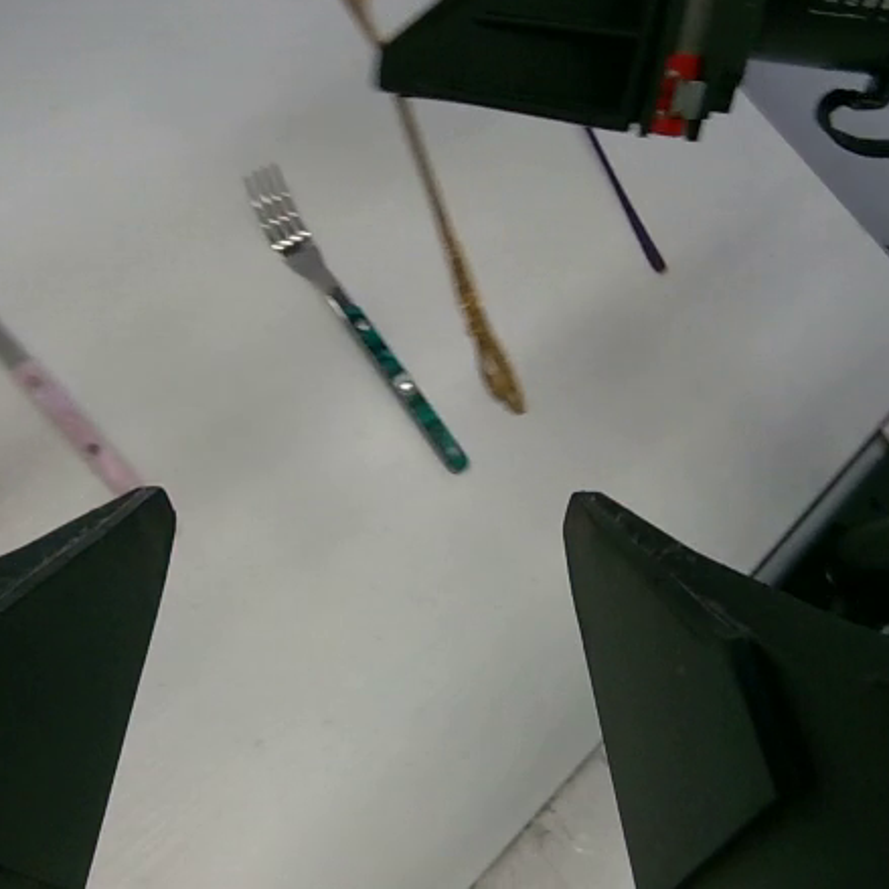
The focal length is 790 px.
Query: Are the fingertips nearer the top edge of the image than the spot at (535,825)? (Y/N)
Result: Y
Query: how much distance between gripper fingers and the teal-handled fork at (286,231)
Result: Around 357 mm
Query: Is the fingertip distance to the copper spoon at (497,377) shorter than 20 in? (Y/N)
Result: Y
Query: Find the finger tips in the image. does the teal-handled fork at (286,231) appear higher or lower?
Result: Higher
